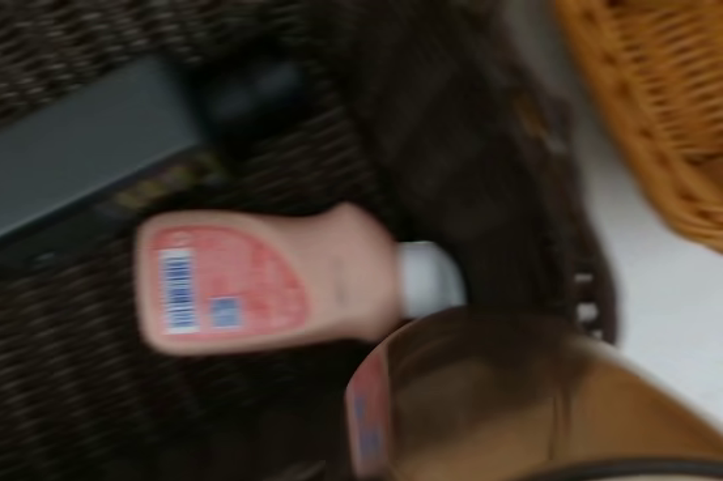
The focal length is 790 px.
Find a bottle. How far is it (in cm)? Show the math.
Pixel: (230, 281)
Edges: (136, 285), (457, 271)
Size in pixels = √((457 - 136)² + (285 - 271)²) = 321 px
Physical size ≈ 11.3 cm
Depth = focal length × physical size / size in pixels = 790 × 11.3 / 321 = 27.8 cm
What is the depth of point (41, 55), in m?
0.28
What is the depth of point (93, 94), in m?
0.26
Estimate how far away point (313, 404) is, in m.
0.29
